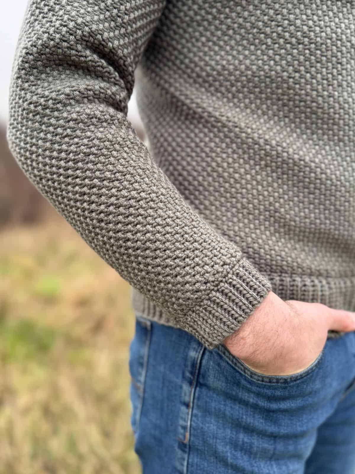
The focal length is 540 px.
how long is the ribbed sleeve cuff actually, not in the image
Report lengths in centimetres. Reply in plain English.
The maximum extent of the ribbed sleeve cuff is roughly 9 cm.

